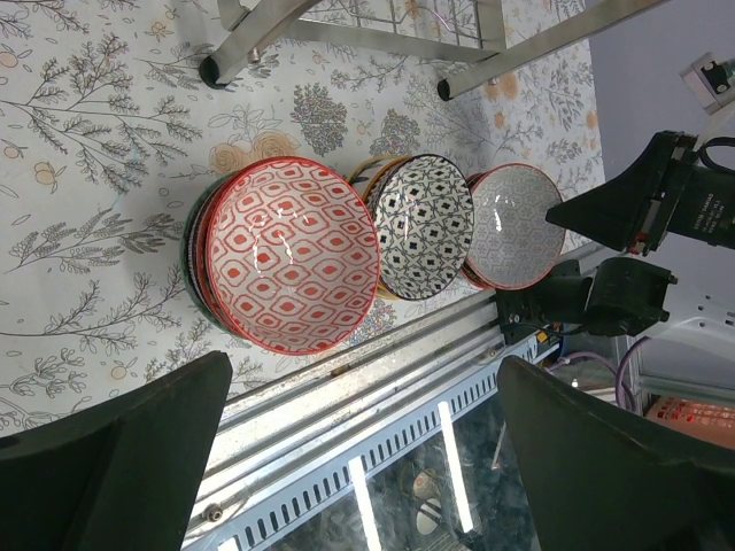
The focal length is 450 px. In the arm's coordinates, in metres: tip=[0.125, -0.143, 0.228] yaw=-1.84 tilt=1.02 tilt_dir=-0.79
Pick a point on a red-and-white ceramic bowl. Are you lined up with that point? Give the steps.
Red-and-white ceramic bowl: pixel (292, 241)
Spot straight below the gripper: (215, 306)
Offset right in the picture ~ 0.067 m
Offset up in the picture ~ 0.040 m
Picture right, in the arm's axes = (cos(yaw), sin(yaw)) = (cos(-1.84), sin(-1.84)) = (-0.266, -0.964)
Picture up, in the arm's axes = (-sin(yaw), cos(yaw)) = (0.964, -0.266)
Move = offset right * picture right + offset up * picture up = 0.067 * (-0.266, -0.964) + 0.040 * (0.964, -0.266) = (0.021, -0.075) m
New position = tip + move = (0.125, -0.143) + (0.021, -0.075) = (0.146, -0.218) m
Length of the move = sqrt(0.021**2 + (-0.075)**2) = 0.078 m
Lined up (within 0.02 m)? 0.078 >= 0.02, so no
